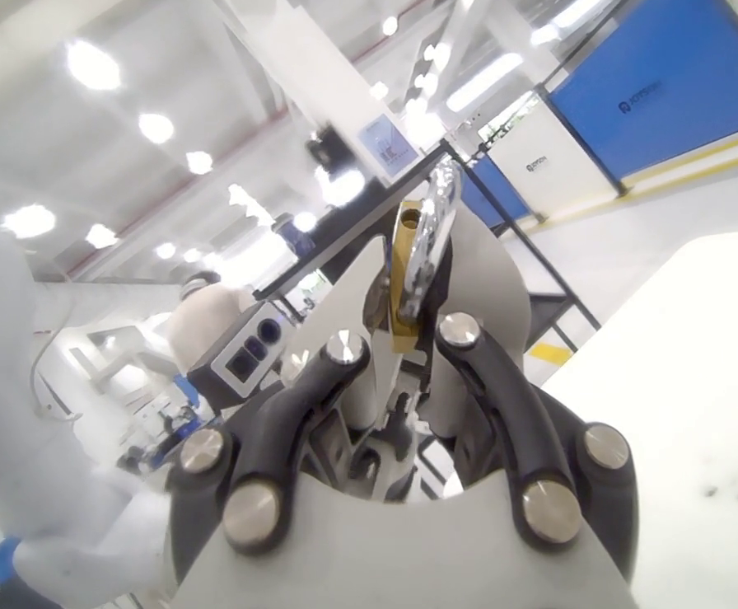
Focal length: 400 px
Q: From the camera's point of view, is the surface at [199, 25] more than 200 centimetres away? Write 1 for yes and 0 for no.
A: 1
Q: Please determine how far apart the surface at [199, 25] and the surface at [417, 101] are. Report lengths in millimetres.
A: 4004 millimetres
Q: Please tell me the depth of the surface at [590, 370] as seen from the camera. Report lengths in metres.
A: 0.571 metres
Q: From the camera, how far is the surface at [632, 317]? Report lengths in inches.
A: 22.6 inches
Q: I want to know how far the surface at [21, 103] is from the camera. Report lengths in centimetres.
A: 347.4 centimetres
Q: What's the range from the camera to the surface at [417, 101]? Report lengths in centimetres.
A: 676.9 centimetres
